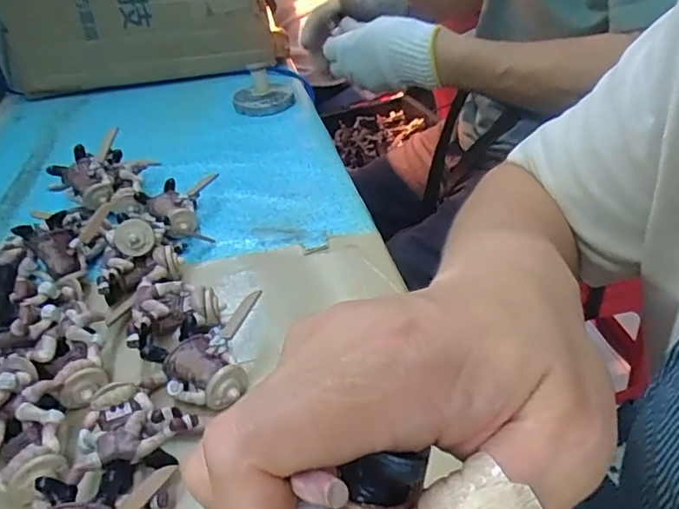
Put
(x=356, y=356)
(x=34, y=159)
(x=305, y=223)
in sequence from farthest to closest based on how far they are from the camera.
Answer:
(x=34, y=159) > (x=305, y=223) > (x=356, y=356)

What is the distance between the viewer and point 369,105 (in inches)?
52.93

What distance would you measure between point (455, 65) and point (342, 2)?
0.185 metres

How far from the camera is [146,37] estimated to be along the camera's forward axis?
2.544 feet

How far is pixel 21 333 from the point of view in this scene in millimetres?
329

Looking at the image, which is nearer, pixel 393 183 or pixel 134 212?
pixel 134 212

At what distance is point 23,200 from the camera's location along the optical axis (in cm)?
55.0

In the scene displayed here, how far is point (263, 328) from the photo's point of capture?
378 millimetres

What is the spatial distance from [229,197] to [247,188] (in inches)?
0.81

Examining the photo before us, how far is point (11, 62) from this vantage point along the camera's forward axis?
78.4cm

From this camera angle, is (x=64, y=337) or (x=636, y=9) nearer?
(x=64, y=337)

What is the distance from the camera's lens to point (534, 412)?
120 millimetres

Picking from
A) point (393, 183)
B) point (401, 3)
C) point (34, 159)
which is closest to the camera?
point (34, 159)

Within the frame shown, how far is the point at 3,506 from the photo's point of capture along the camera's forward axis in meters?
0.277

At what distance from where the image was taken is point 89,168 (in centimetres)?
48.9

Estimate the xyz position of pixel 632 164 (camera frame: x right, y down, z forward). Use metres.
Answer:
(0.137, -0.042, 0.257)

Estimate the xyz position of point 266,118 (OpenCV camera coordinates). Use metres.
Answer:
(-0.091, -0.169, 0.681)

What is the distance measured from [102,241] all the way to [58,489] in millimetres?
241

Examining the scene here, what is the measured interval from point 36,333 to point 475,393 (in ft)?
1.011

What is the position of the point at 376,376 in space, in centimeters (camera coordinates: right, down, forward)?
(0.8, 2.5, 11.4)

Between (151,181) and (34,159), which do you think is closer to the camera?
(151,181)

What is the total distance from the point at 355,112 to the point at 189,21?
1.912 feet

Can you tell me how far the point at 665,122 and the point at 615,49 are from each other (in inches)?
13.52
